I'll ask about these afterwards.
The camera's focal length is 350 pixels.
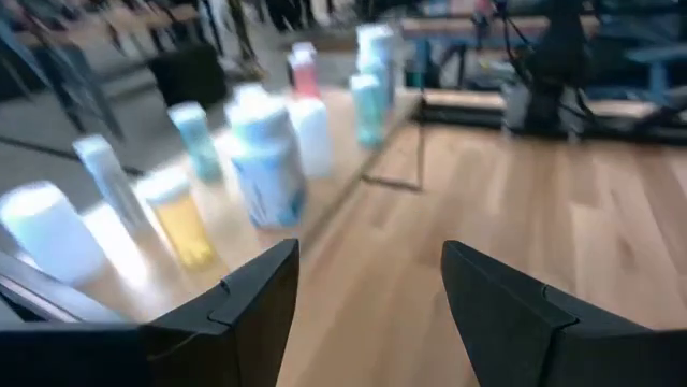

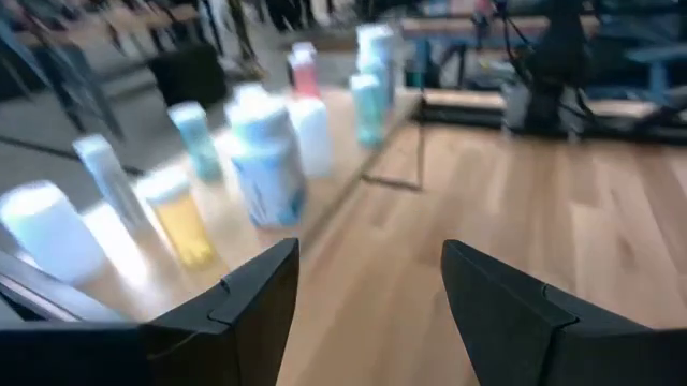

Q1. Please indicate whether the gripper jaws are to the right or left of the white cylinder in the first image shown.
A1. right

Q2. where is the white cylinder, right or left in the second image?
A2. left

